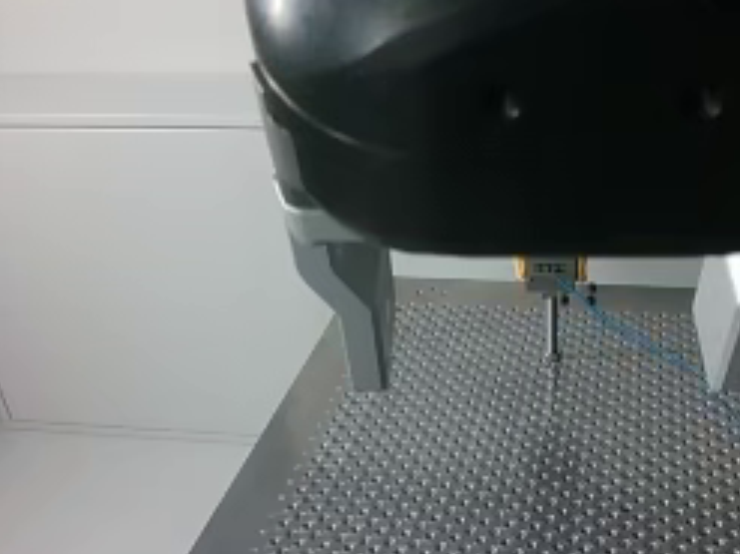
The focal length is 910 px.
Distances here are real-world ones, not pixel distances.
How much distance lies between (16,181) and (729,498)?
147.3cm

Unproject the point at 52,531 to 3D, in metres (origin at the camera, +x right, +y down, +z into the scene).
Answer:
(-0.588, 0.477, 1.765)

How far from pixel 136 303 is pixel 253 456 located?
3.600ft

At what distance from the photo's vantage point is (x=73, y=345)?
6.385ft

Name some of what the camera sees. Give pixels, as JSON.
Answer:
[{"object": "distant post clip", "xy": [549, 271]}]

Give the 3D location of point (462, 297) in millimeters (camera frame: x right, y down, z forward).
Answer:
(106, 24, 1036)

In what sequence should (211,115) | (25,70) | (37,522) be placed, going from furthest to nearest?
(25,70) > (37,522) > (211,115)

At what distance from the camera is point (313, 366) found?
94.0cm

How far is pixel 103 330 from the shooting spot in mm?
1907

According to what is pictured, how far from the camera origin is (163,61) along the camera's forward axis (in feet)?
5.991

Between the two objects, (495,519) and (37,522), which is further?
(37,522)

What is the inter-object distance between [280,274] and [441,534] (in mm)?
1069

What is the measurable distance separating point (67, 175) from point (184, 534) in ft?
2.256

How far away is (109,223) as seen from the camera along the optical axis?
177.2cm

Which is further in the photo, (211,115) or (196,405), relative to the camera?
(196,405)

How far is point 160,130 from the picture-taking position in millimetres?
1646

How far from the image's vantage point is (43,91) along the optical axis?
182.6 cm

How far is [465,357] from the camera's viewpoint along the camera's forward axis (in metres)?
0.920
